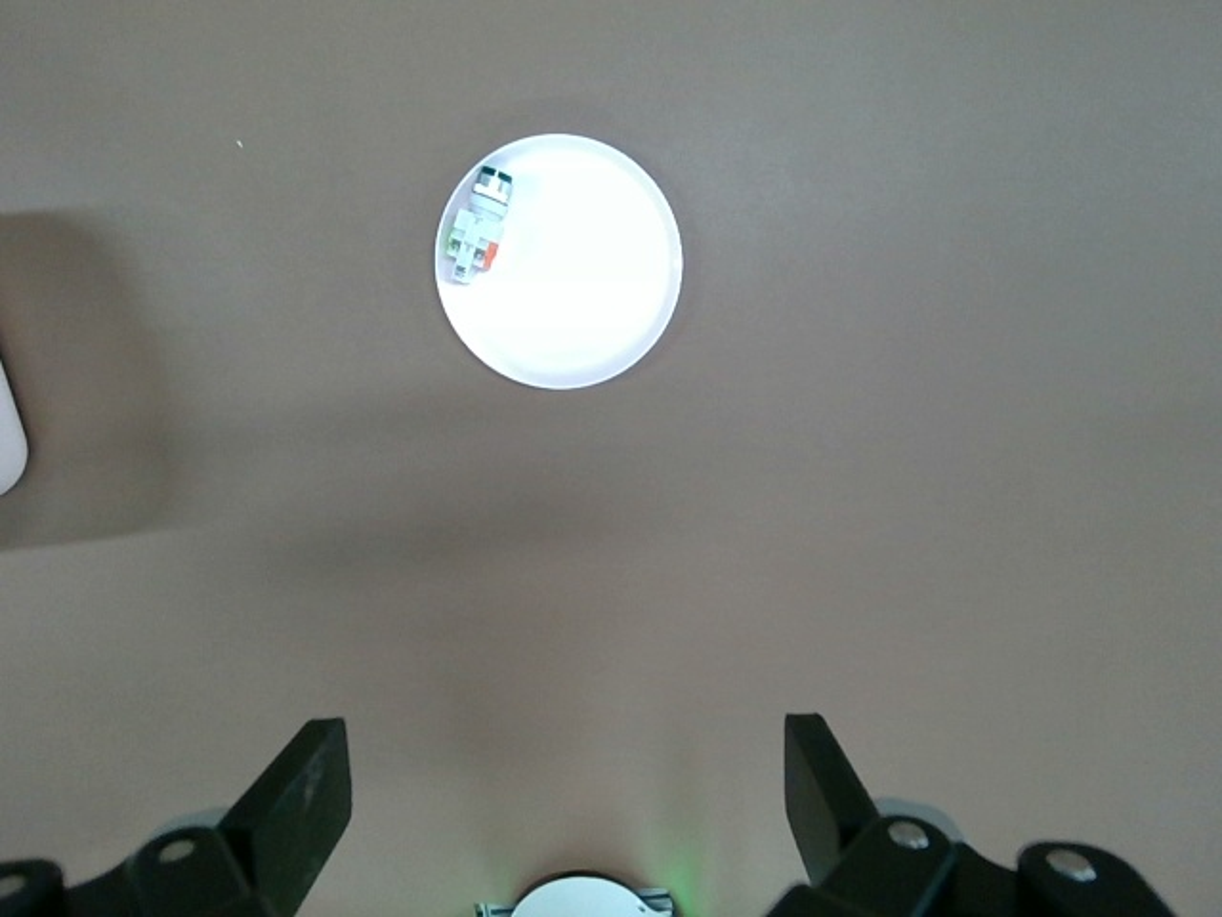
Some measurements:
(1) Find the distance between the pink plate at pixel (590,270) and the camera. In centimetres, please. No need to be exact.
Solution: 57 cm
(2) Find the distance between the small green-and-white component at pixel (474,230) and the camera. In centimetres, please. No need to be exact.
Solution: 52 cm
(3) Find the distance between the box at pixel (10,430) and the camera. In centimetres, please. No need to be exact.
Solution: 57 cm
